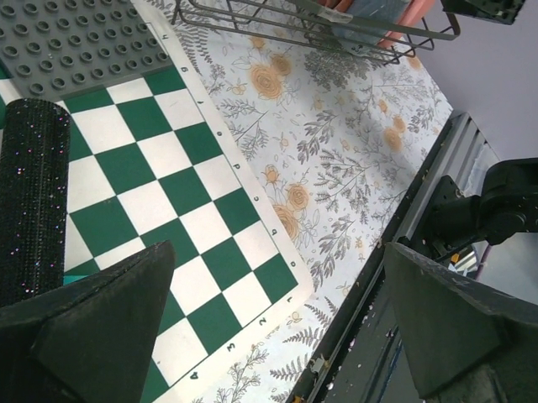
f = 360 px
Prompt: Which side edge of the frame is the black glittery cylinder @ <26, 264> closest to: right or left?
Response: left

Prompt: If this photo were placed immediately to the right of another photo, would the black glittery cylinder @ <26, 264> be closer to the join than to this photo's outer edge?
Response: yes

